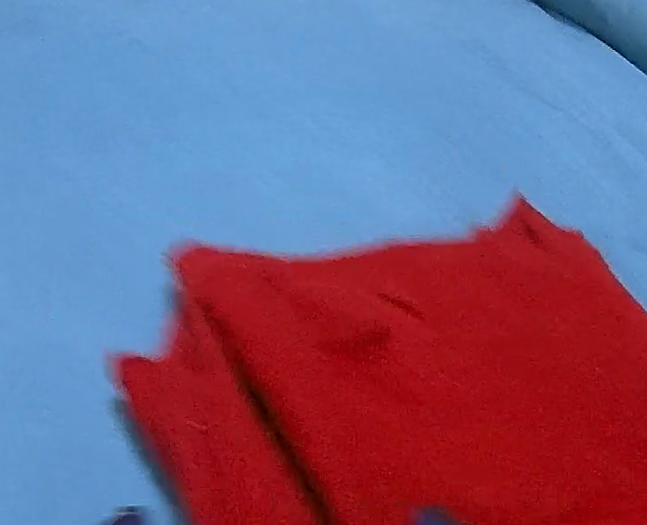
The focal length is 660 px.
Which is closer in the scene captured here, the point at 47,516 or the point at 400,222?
the point at 47,516

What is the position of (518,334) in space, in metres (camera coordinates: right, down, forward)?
(0.076, 0.026, 0.244)

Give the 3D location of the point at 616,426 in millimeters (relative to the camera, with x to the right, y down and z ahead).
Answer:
(104, 54, 207)

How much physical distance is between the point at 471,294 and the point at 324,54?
347 millimetres

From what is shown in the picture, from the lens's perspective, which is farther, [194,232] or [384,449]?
[194,232]

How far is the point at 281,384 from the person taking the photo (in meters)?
0.187

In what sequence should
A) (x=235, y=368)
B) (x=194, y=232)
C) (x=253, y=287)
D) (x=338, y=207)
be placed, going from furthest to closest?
(x=338, y=207)
(x=194, y=232)
(x=253, y=287)
(x=235, y=368)

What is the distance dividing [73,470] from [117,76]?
33.0 centimetres

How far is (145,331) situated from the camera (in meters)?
0.234

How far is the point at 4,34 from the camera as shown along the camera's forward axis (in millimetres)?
497

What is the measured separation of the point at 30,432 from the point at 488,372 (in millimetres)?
157

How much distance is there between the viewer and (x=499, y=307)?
25.7 cm

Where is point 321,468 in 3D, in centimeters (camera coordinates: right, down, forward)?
(0.0, 5.4, 16.5)

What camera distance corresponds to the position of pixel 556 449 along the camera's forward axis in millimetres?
197

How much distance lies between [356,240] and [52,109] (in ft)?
0.696

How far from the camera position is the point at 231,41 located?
534 millimetres

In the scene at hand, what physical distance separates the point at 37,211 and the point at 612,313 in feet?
0.851

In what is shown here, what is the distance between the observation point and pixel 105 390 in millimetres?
209

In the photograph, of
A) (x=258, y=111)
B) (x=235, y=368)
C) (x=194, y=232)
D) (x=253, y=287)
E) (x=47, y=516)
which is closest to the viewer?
(x=47, y=516)

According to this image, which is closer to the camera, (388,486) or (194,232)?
(388,486)

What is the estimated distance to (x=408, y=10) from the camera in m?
0.742

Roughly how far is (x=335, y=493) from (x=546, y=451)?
7.9 cm

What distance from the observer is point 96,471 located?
0.182 meters
